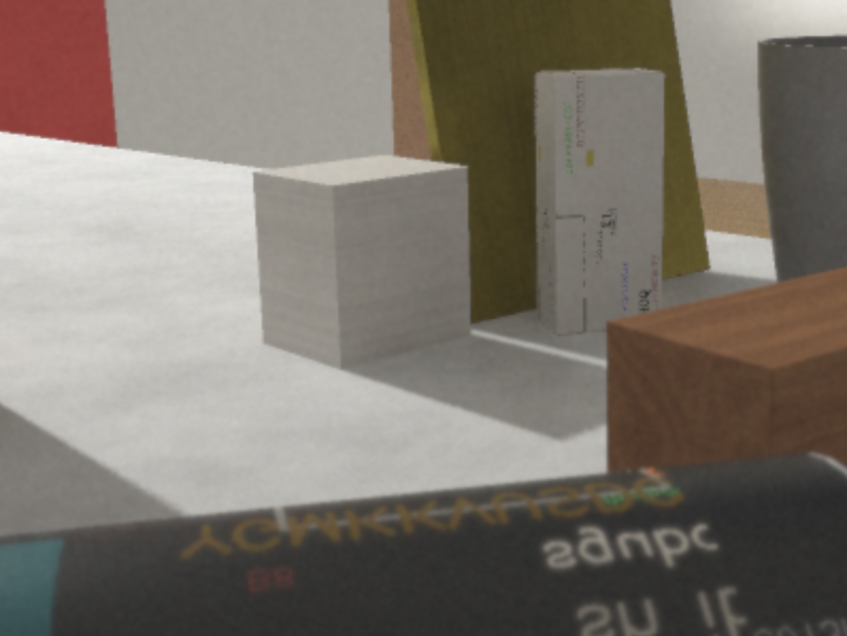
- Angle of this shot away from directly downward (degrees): 75
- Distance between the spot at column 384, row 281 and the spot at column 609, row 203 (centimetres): 8.7
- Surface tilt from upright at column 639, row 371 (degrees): 0
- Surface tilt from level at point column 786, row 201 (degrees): 82
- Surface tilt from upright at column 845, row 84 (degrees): 2
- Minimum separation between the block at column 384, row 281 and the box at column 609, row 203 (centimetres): 2.9
